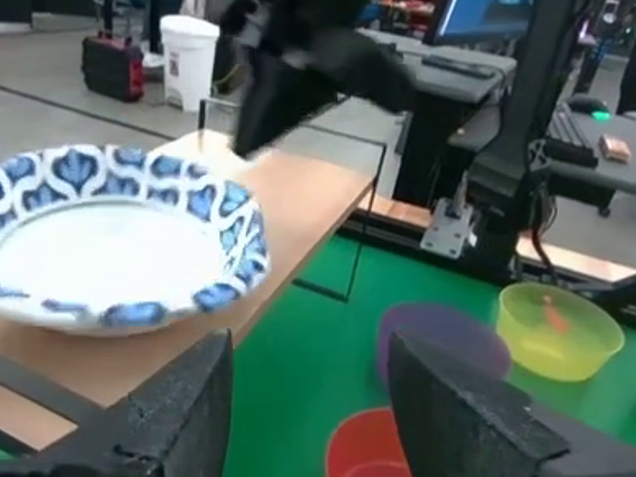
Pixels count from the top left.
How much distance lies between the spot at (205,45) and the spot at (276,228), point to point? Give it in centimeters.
about 367.3 centimeters
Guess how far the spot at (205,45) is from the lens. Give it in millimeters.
about 3729 millimeters
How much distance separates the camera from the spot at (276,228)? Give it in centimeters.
about 40.3 centimeters
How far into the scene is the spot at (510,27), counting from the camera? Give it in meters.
about 1.077 meters
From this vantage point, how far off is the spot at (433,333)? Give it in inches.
about 20.7 inches
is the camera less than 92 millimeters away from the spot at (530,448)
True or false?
true
